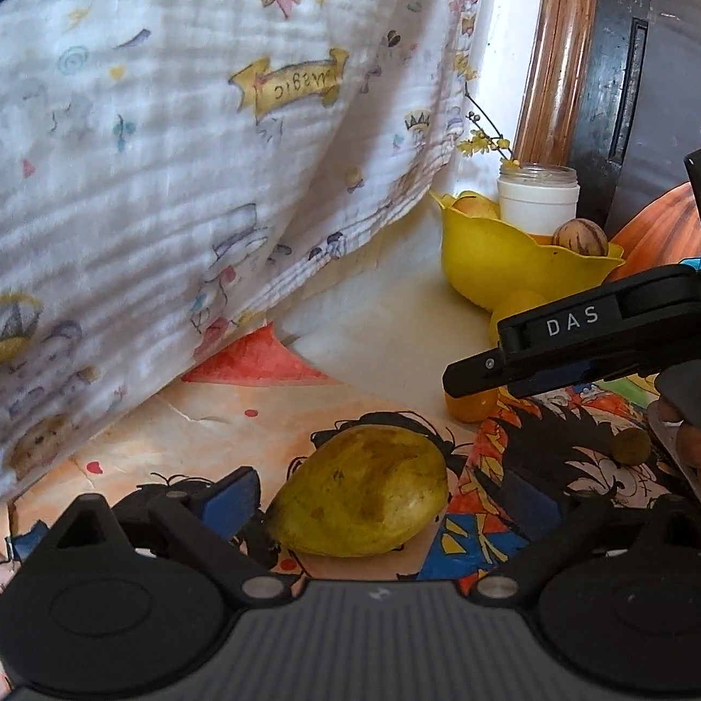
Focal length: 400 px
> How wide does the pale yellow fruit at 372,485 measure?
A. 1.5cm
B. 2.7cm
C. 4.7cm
C. 4.7cm
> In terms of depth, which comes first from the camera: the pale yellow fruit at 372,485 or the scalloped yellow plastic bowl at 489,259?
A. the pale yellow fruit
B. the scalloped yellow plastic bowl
A. the pale yellow fruit
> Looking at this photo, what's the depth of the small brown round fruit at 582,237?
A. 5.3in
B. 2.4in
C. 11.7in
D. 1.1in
C. 11.7in
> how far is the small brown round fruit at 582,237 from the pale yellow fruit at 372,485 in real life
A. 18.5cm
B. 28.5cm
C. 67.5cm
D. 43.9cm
B. 28.5cm
